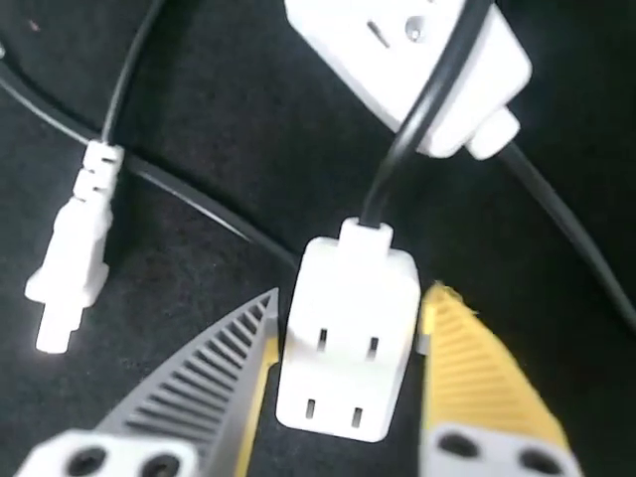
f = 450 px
Q1. teleop here, will the small white outlet socket at (343, 369) fit between the pads at 0.058 m open?
A1. yep

Q2. how long is the small white outlet socket at (343, 369) actually, not in the image
In meters, please.
A2. ~0.052 m

